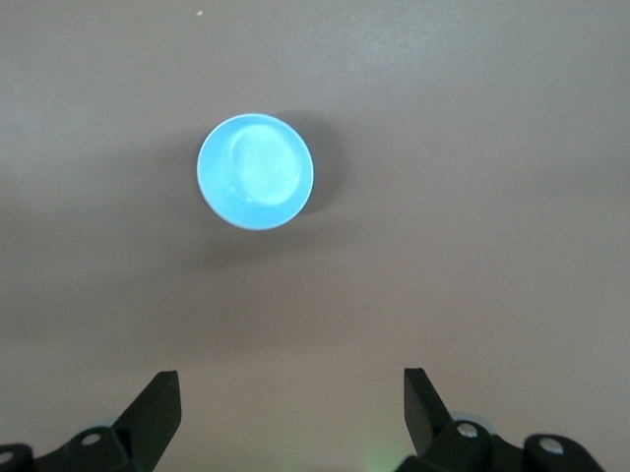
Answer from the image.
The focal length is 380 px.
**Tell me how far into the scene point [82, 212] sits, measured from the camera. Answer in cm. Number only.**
46

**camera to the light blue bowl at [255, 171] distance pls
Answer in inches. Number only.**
17

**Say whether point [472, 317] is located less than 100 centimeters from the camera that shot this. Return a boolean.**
True

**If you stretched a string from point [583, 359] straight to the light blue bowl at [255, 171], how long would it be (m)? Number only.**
0.50

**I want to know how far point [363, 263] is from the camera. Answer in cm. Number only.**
47

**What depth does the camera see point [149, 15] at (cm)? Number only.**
38

